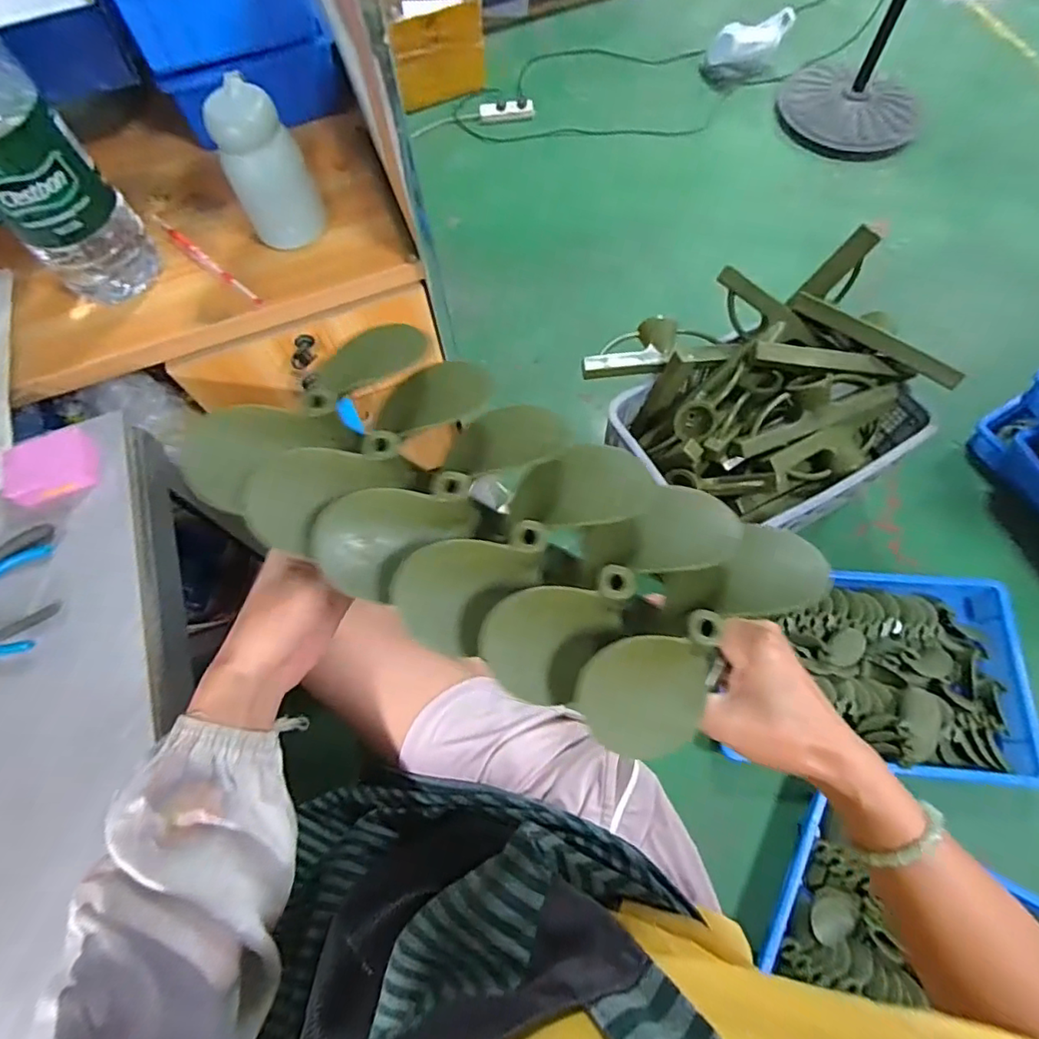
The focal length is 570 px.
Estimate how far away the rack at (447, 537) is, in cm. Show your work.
Edge pixels: (195, 420), (708, 697)
Real span ≈ 33.3 cm
Apparent span = √((708 - 195)² + (697 - 420)²) = 583 px
Depth = focal length × real span / apparent span = 570 × 33.3 / 583 = 32.6 cm
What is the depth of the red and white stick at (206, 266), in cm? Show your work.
Edge pixels: (152, 218), (258, 306)
Real span ≈ 15.2 cm
Apparent span = √((258 - 152)² + (306 - 218)²) = 138 px
Depth = focal length × real span / apparent span = 570 × 15.2 / 138 = 62.8 cm
